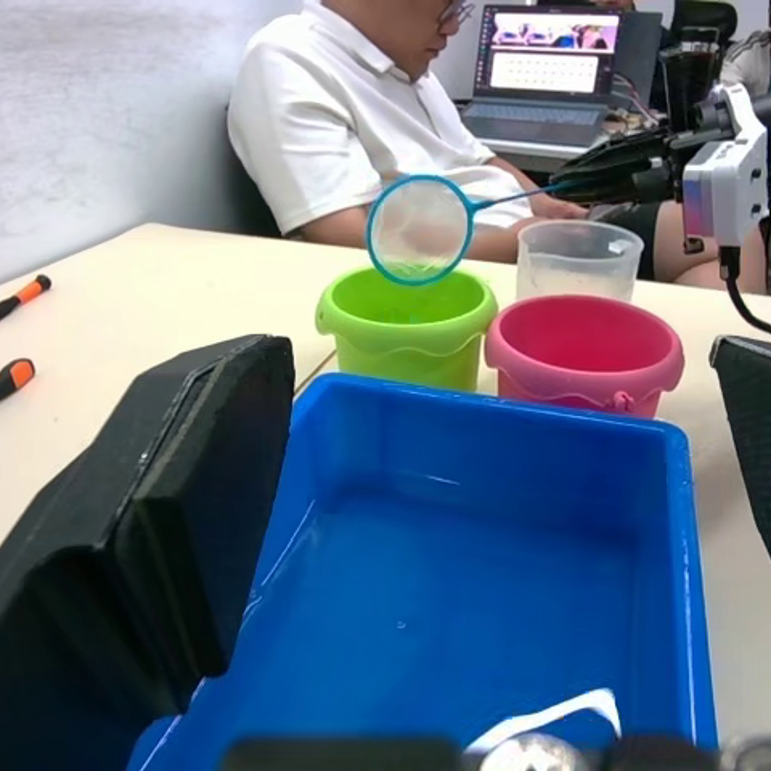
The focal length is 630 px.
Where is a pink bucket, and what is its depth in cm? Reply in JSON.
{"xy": [569, 352], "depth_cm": 40.4}
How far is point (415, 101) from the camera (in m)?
1.02
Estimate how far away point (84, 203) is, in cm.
71.4
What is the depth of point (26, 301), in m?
0.59
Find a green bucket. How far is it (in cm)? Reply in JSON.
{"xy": [405, 333], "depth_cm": 35.6}
